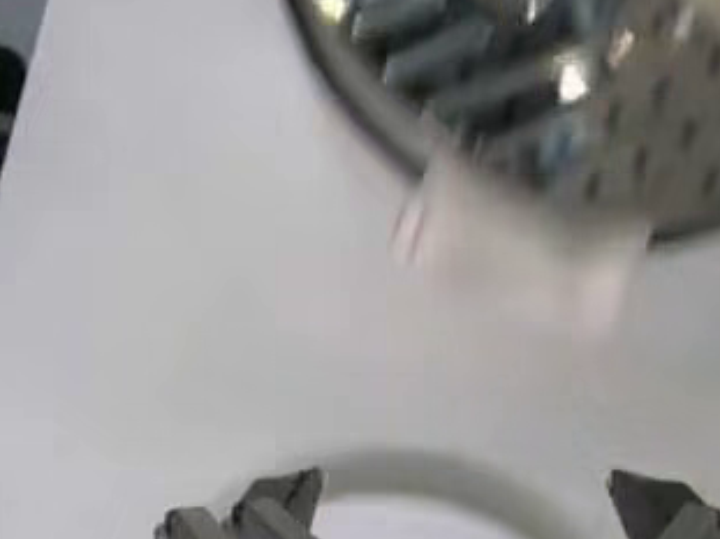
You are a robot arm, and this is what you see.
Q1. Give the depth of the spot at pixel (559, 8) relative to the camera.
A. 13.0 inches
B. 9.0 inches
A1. A.

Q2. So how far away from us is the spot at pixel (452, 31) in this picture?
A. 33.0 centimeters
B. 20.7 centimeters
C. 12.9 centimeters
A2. A.

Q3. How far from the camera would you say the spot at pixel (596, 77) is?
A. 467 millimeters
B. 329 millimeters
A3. B.

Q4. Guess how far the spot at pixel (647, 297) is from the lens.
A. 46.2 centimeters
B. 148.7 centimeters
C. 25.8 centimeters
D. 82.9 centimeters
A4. A.

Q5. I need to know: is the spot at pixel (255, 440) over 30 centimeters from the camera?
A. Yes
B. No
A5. A.

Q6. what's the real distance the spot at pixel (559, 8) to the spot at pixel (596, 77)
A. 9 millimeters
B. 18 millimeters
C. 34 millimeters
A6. C.

